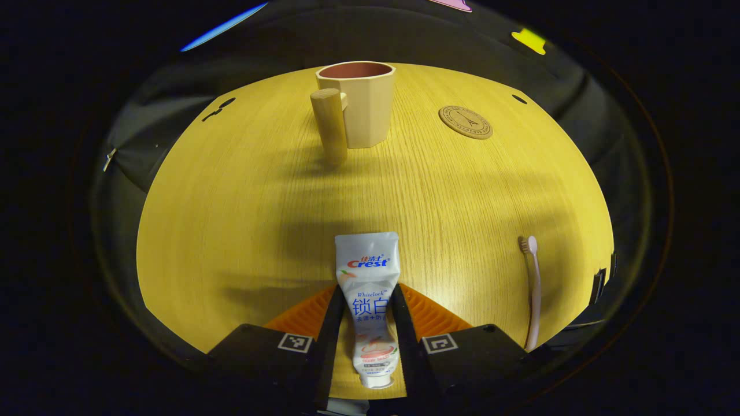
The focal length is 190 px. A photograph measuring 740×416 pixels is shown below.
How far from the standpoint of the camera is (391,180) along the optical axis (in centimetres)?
19.1

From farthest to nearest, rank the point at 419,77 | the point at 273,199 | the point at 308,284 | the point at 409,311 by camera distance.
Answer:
1. the point at 419,77
2. the point at 273,199
3. the point at 308,284
4. the point at 409,311

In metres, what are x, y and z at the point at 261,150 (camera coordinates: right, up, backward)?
(-0.150, 0.099, -0.215)

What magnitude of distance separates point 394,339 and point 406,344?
0.044 meters

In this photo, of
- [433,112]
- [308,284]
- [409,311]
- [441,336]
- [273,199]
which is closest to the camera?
[441,336]

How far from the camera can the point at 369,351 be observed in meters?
0.091

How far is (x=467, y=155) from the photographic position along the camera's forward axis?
0.209 metres

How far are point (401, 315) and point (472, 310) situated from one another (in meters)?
0.105

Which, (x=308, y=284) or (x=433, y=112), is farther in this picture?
(x=433, y=112)

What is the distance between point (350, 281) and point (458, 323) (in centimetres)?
7.2

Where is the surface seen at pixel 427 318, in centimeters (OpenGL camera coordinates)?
(3.3, -6.6, -8.2)

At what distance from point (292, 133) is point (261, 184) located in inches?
3.85

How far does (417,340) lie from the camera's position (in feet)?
0.207

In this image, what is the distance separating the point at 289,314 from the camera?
0.083 meters

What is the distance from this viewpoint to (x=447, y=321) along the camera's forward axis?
0.077m

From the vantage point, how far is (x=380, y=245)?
12.0 centimetres

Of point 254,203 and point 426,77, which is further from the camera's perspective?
point 426,77

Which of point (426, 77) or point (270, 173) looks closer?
point (270, 173)

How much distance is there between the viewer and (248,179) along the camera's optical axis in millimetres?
196

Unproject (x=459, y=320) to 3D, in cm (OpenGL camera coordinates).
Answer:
(5.0, -6.7, -7.5)

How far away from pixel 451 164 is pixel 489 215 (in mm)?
83

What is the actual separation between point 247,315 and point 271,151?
230 mm

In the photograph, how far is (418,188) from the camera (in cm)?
18.7
